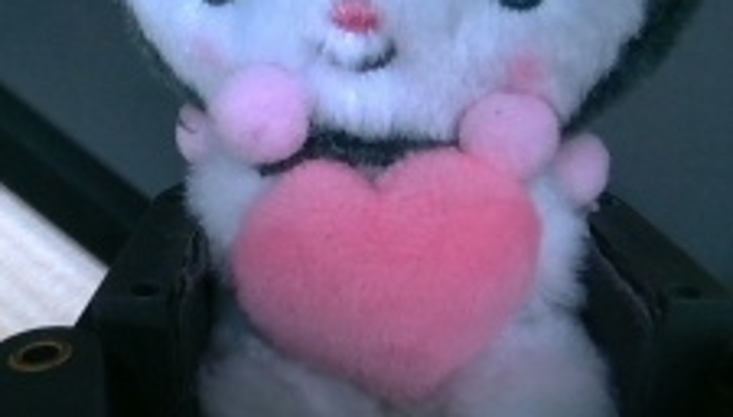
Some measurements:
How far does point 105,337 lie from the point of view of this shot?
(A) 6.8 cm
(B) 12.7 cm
(A)
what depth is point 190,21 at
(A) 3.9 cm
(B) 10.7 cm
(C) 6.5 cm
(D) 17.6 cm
(C)
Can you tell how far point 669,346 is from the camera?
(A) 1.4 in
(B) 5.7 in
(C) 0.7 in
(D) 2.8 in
(D)
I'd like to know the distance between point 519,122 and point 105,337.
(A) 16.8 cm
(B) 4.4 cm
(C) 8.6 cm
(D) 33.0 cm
(B)
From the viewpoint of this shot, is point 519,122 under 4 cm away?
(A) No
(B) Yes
(A)
